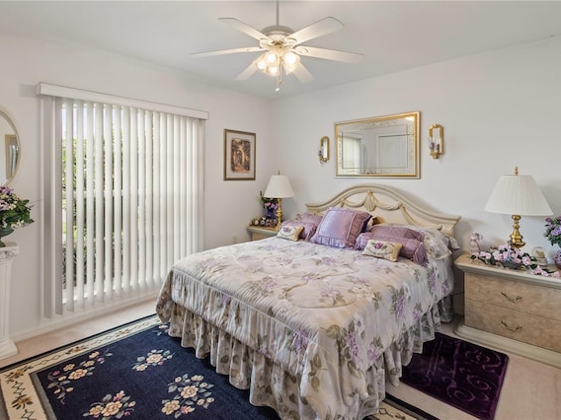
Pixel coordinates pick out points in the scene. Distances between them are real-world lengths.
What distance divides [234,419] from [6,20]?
328cm

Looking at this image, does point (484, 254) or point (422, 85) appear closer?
point (484, 254)

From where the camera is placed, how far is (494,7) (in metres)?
2.26

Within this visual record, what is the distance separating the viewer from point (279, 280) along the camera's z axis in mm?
2173

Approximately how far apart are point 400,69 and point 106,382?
394 cm

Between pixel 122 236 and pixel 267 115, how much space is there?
2.73 meters

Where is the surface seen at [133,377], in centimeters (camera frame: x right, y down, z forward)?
(-103, 117, 217)

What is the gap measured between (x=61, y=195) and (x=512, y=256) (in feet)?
12.8

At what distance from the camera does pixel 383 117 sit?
145 inches

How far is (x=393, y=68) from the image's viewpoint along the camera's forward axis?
3.45 metres

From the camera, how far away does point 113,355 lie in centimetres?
242

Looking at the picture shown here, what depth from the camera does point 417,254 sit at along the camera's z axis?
267cm

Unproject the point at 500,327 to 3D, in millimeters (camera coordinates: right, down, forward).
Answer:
(1801, 969, 2644)

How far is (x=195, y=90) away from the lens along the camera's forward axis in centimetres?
379

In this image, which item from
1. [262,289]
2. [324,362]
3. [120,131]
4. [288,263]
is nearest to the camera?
[324,362]

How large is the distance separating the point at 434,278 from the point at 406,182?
1269 millimetres

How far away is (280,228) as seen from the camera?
380 centimetres

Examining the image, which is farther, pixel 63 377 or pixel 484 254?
pixel 484 254

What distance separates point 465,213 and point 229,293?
252 centimetres

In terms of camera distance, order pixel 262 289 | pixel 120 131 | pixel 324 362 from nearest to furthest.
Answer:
pixel 324 362, pixel 262 289, pixel 120 131

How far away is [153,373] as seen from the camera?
2.22 meters

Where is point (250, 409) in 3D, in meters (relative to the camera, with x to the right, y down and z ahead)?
(-0.18, 1.20, 1.88)

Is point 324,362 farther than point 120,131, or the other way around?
point 120,131
